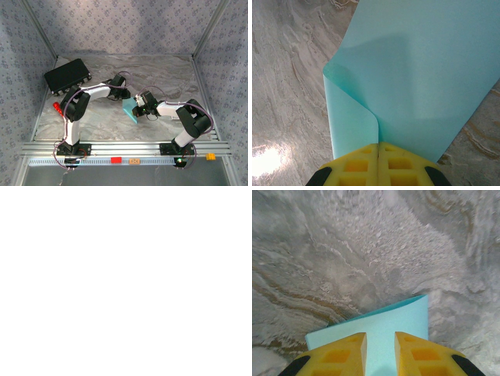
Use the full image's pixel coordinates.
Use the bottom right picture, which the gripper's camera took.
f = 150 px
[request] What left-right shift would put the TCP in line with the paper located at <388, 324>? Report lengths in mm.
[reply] Right: 6mm.
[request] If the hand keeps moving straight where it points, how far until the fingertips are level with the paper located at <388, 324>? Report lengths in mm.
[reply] 25mm.
